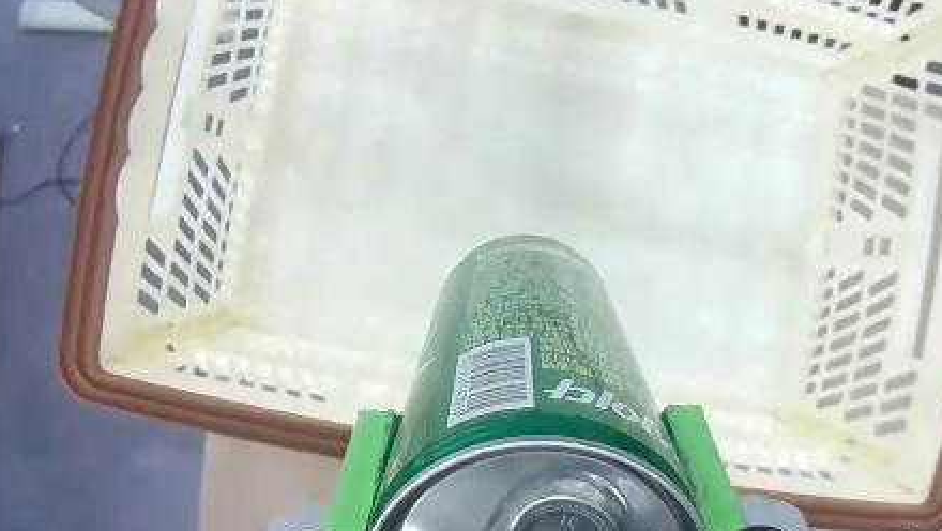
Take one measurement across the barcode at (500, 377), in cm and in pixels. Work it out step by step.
Physical size ≈ 1.2 cm
Endpoints: (455, 388), (530, 370)
Apparent size = sqrt((530 - 455)^2 + (388 - 370)^2) = 77 px
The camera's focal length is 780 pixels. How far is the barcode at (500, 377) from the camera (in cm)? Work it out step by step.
Depth = focal length * physical size / apparent size = 780 * 1.2 / 77 = 12.2 cm
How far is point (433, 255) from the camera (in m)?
0.477
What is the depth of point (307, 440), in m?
0.277
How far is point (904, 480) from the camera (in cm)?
31.0
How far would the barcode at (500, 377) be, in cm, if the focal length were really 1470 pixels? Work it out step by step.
Depth = focal length * physical size / apparent size = 1470 * 1.2 / 77 = 22.9 cm
